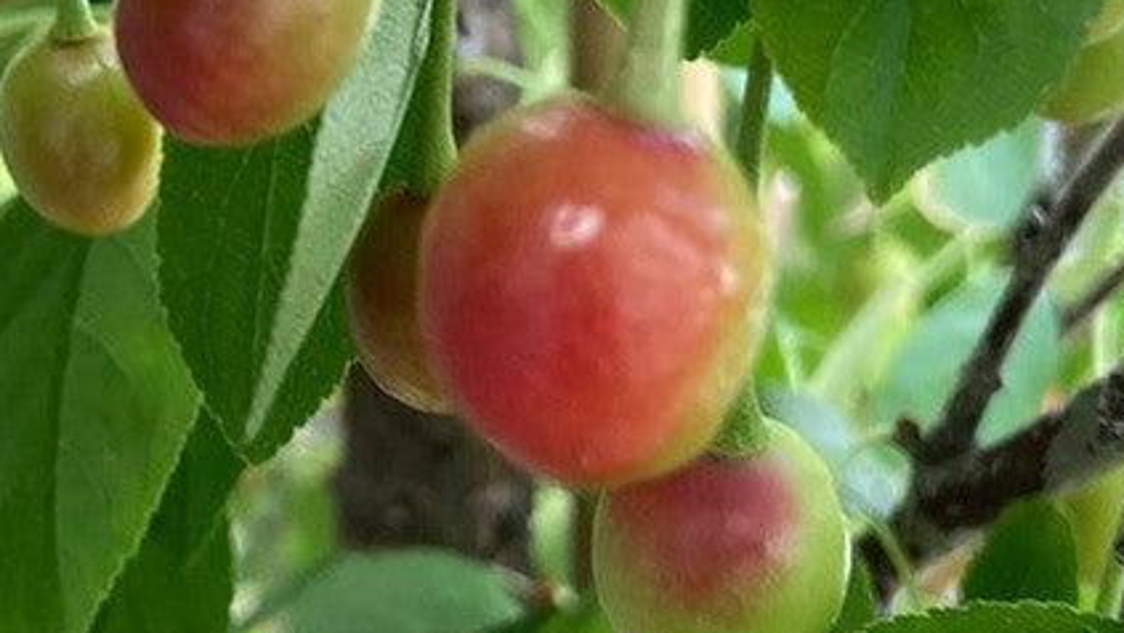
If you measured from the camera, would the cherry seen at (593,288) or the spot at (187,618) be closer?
the cherry seen at (593,288)
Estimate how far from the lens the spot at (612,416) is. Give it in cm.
20.9 cm
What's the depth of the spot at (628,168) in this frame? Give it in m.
0.211 m
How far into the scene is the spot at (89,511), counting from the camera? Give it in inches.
12.1 in
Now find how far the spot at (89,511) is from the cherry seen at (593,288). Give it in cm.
10.6 cm
